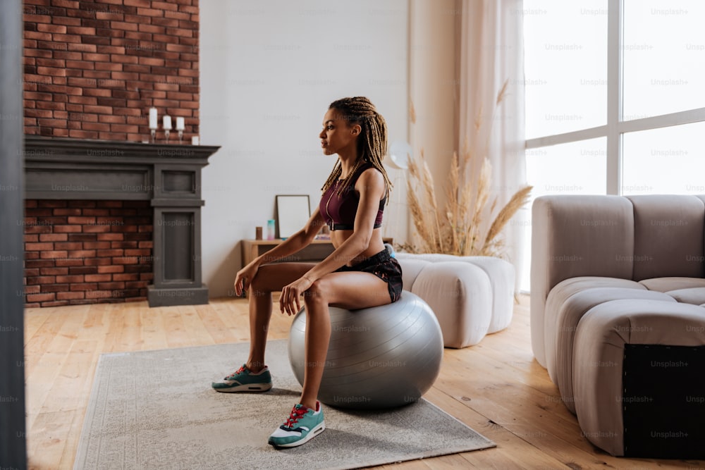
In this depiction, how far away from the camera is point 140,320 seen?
12.5 ft

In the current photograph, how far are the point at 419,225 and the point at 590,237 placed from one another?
6.08 ft

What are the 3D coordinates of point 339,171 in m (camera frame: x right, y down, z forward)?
(-0.05, -0.25, 2.26)

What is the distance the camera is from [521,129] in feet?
16.4

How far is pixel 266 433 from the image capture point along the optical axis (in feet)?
6.13

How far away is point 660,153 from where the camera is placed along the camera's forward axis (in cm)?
379

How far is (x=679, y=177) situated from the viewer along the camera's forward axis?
3.68m

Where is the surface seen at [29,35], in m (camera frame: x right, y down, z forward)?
(-2.35, -1.45, 4.19)

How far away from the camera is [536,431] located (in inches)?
74.8

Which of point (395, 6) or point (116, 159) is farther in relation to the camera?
point (395, 6)

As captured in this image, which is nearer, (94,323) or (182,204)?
(94,323)

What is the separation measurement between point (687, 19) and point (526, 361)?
8.03ft

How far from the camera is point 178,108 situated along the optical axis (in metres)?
4.56

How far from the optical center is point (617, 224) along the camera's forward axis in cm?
253

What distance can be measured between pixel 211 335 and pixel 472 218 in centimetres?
205

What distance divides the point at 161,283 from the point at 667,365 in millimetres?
3596

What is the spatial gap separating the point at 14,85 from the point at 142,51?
4301 millimetres

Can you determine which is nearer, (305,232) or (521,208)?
(305,232)

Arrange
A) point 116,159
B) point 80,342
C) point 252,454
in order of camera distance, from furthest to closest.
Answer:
point 116,159, point 80,342, point 252,454

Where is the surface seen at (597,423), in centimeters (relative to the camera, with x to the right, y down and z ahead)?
(73, 56, 173)

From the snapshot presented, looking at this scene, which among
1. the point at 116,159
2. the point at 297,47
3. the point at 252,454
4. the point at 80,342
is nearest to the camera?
the point at 252,454

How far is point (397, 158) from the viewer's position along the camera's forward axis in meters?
5.42

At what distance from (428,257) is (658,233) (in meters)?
1.38
